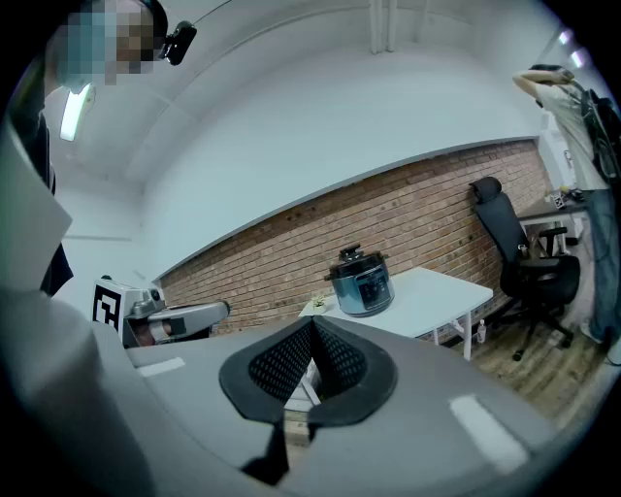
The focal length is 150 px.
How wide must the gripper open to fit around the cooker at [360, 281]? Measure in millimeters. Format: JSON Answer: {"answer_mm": 226}
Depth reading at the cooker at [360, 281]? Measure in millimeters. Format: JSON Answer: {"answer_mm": 500}
